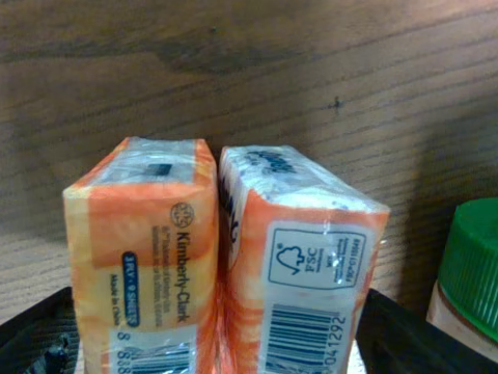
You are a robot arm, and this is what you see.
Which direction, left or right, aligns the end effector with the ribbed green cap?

Confirmed: right.

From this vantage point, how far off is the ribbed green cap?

Its depth is about 3.3 inches.

